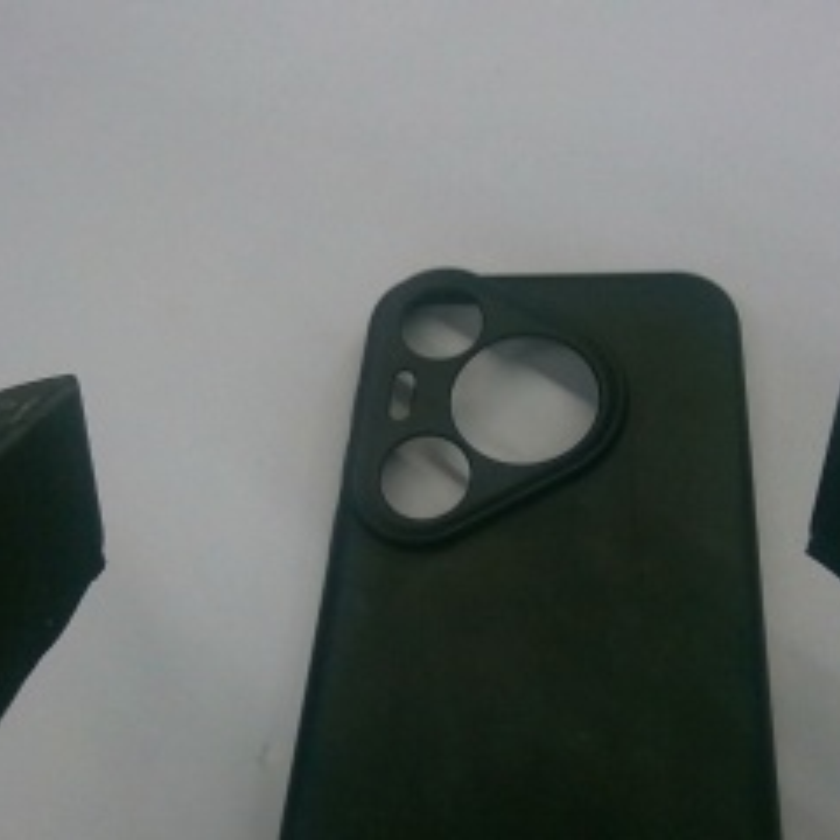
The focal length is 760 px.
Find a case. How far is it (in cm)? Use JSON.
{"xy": [554, 596], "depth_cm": 13.2}
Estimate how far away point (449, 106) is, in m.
0.213
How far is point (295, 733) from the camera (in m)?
0.139
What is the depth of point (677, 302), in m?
0.156
